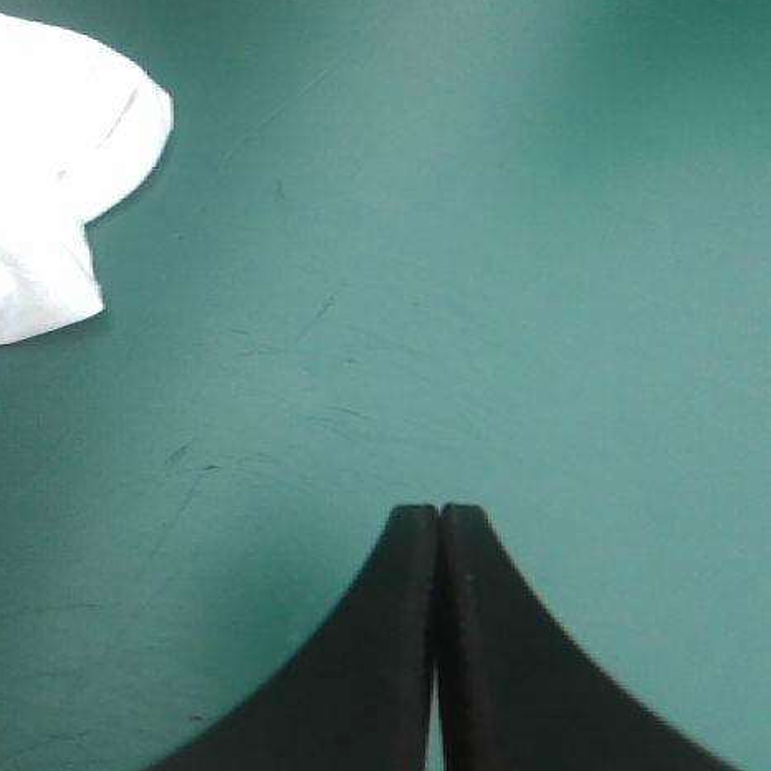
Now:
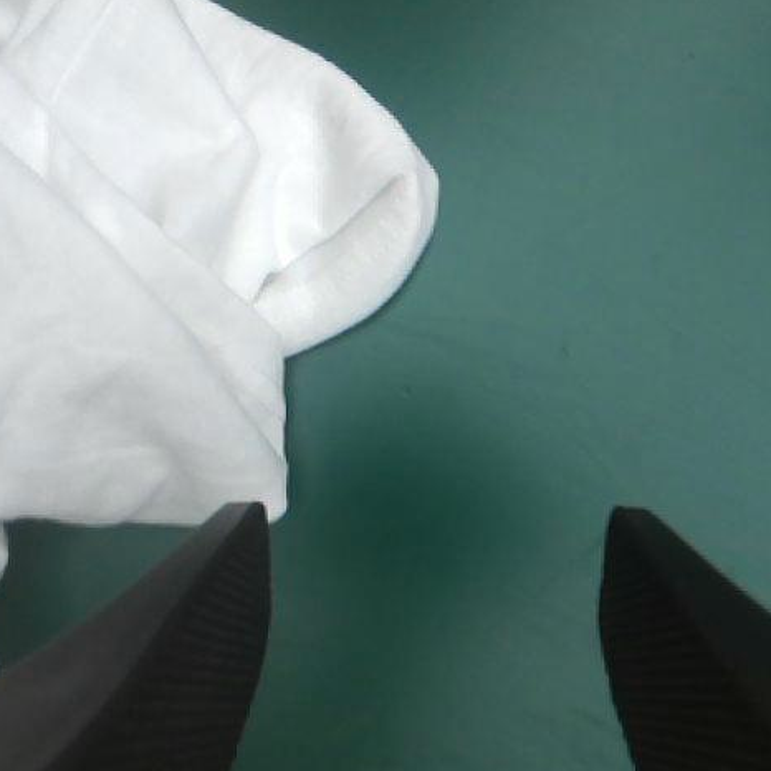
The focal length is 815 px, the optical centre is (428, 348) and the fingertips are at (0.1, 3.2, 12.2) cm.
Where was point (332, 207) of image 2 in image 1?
[99, 124]
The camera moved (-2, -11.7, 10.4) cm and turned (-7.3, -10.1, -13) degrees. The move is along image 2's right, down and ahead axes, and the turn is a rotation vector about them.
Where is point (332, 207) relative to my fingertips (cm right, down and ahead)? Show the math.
Same point in image 1: (99, 124)
Lens distortion: small
Without the rotation = (99, 124) rotated by (7.3, 10.1, 13) degrees = (313, -31)
Parallax in y = -31 − 207 = -238 px
Pixels from centre = -31 − 348 = -379 px
Depth = (focal length × move down − pixels from centre × move ahead) / parallax = (815 × (-11.7) − (-379) × 10.4) / (-238) = (-9535.5 − (-3941.6)) / (-238) = -5593.9 / (-238) = 23.5 cm
Right of the camera = (x − centre x) × depth / focal length = (332 − 428) × 23.5 / 815 = -2.8 cm
Down from the camera = (y − centre y) × depth / focal length = (207 − 348) × 23.5 / 815 = -4.1 cm
Offset = (right, down, depth) − fingertips = (-2.8, -4.1, 23.5) − (0.1, 3.2, 12.2) = (-2.9, -7.3, 11.3) cm
Would the fingertips close on that exact spot? no
